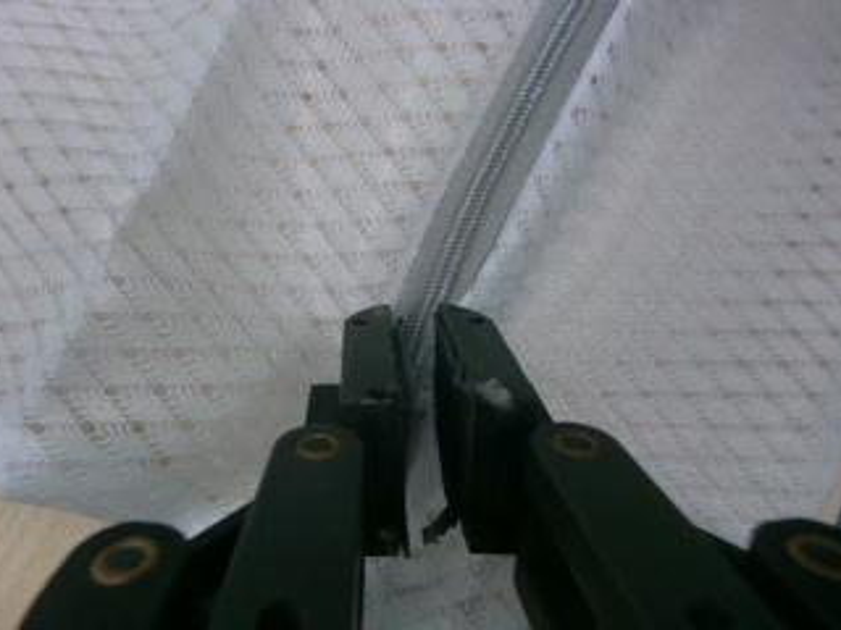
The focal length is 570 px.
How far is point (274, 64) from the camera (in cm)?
12.4
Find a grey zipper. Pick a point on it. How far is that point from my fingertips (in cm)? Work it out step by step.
Where the fingertips would meet: at (419, 353), depth: about 11.4 cm
Grey zipper: at (558, 45), depth: about 11.0 cm
Forward = object depth - fingertip depth = 11.0 - 11.4 = -0.4 cm
Right of the fingertips: about 2.7 cm
Down from the fingertips: about -6.0 cm
Total distance = sqrt(forward^2 + right^2 + down^2) = sqrt((-0.4)^2 + 2.7^2 + (-6.0)^2) = 6.6 cm
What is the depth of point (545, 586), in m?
0.065
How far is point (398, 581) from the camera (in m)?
0.093
